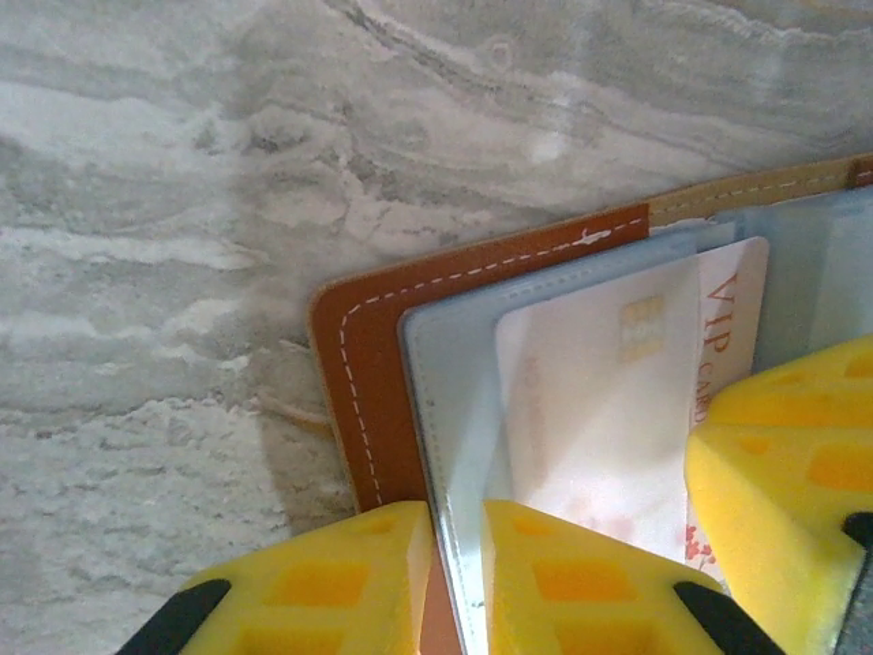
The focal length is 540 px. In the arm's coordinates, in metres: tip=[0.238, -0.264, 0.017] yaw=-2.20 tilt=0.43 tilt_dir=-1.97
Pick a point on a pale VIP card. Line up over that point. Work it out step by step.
Pale VIP card: at (598, 360)
Spot straight below the gripper: (450, 529)
Gap right in the image ~ 0.026 m
Gap up in the image ~ 0.029 m
Image right, in the arm's axes = (cos(yaw), sin(yaw)) = (cos(-2.20), sin(-2.20)) = (-0.589, -0.808)
Image up, in the arm's axes = (-sin(yaw), cos(yaw)) = (0.808, -0.589)
Move = gap right * image right + gap up * image up = 0.026 * (-0.589, -0.808) + 0.029 * (0.808, -0.589) = (0.008, -0.038) m
New position = tip + move = (0.238, -0.264) + (0.008, -0.038) = (0.246, -0.302) m
Length of the move = sqrt(0.008**2 + (-0.038)**2) = 0.039 m
Already lined up (within 0.02 m)? 0.039 >= 0.02, so no
